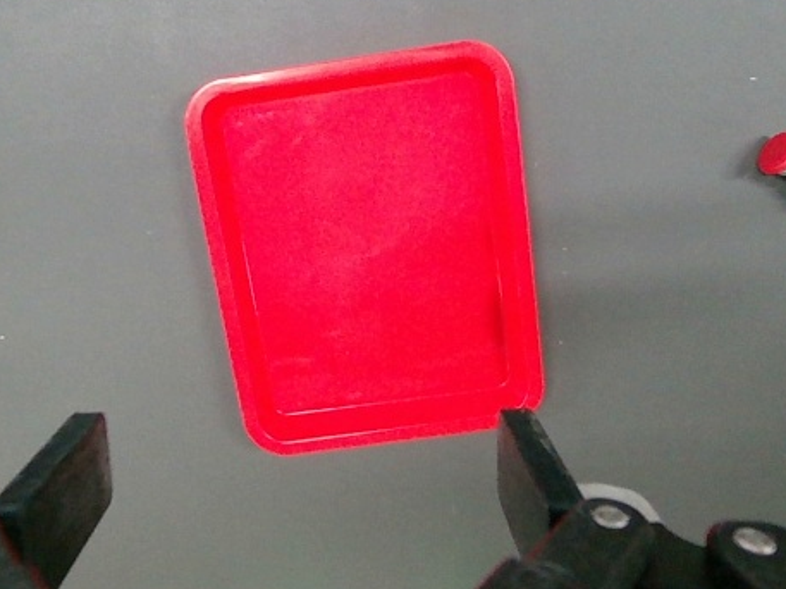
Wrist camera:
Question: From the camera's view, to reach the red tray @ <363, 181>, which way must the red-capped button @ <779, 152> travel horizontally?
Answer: left

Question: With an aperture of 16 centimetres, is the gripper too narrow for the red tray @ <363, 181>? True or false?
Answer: true

